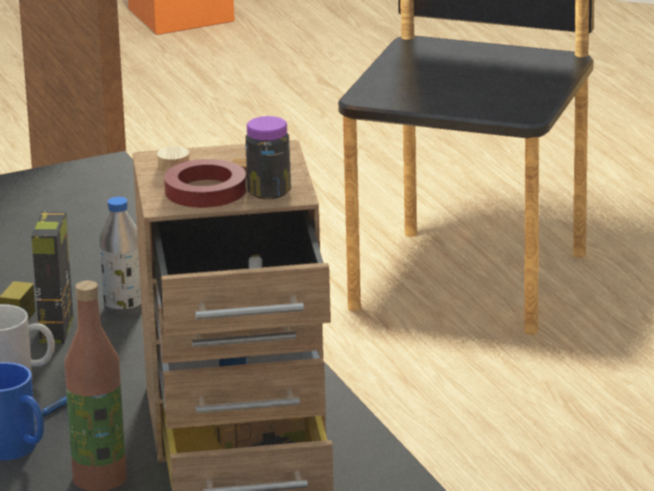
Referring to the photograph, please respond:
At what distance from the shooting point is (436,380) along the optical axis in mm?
5669

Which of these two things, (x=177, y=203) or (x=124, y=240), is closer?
(x=177, y=203)

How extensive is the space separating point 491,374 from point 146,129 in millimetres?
1502

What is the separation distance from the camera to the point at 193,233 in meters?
4.009

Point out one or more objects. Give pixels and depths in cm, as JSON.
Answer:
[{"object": "mug", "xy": [18, 412], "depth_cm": 409.1}]

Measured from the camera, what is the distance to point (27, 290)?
4.505 metres

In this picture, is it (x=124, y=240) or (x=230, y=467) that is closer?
(x=230, y=467)

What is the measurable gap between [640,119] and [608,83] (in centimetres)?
24.0

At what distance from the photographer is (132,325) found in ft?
14.745

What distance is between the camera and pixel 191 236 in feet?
13.158

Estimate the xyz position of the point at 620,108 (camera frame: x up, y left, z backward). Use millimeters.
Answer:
(329, -706, -6913)

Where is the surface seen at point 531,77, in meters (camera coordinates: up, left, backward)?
(0.343, -0.418, -5.871)

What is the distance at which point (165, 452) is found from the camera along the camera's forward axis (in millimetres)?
4107

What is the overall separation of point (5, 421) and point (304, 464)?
450 millimetres

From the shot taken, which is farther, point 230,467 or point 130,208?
point 130,208

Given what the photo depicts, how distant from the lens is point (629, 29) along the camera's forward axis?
739.4 centimetres

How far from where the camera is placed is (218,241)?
4.020 m

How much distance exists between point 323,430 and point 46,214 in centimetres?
67.9
